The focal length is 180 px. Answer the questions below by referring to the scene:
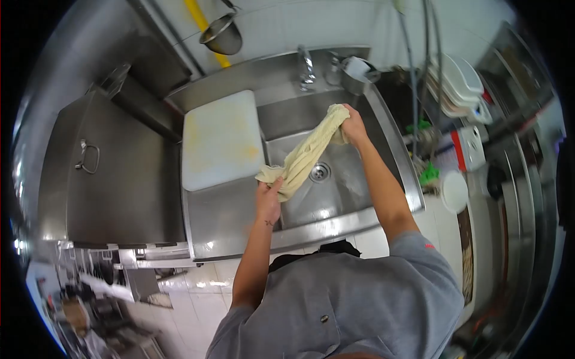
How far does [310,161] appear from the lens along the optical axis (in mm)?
503

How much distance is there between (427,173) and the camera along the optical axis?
2.862 feet

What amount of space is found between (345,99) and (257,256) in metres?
0.895

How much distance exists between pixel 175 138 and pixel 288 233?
697 millimetres

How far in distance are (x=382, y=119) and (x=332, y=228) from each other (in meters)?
0.479

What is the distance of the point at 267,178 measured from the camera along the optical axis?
1.616ft

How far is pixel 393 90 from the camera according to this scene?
1.028m

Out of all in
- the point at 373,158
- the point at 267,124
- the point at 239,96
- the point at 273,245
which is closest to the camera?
the point at 373,158

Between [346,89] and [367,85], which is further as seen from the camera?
[346,89]

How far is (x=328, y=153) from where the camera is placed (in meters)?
0.939

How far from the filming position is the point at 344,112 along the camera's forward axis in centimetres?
46.7

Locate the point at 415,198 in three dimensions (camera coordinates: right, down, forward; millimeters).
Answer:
(452, 53, 556)

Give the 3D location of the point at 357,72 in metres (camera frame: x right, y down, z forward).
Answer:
(0.273, -0.460, 0.619)

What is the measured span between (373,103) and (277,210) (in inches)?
23.26

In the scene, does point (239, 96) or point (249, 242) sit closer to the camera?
point (249, 242)

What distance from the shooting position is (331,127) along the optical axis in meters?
0.466

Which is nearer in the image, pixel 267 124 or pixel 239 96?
pixel 239 96

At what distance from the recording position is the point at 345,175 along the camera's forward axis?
92.8 centimetres

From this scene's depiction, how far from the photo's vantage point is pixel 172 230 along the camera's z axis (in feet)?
2.129

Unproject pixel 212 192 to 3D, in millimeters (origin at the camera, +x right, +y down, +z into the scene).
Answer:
(-325, 36, 711)

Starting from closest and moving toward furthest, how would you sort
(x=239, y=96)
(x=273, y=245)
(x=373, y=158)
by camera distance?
(x=373, y=158) < (x=273, y=245) < (x=239, y=96)

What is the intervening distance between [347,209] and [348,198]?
0.188ft

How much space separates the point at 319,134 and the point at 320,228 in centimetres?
29.2
